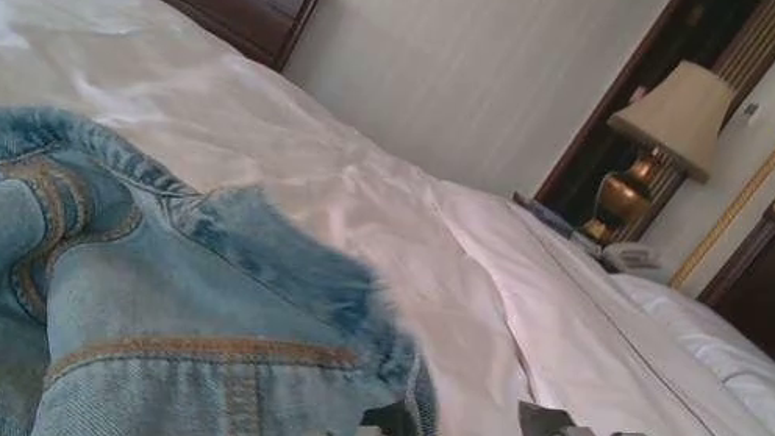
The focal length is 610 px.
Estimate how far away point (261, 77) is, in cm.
121.1
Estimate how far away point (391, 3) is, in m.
3.111
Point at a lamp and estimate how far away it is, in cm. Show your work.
Pixel: (677, 121)
Opposite edges: (636, 218), (685, 61)
Span in pixels = sqrt((685 - 636)**2 + (218 - 61)**2) = 164 px
True span ~ 57.6 cm
Distance from the camera = focal length * true span / span in pixels = 610 * 57.6 / 164 = 214.2 cm
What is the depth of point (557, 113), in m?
3.445
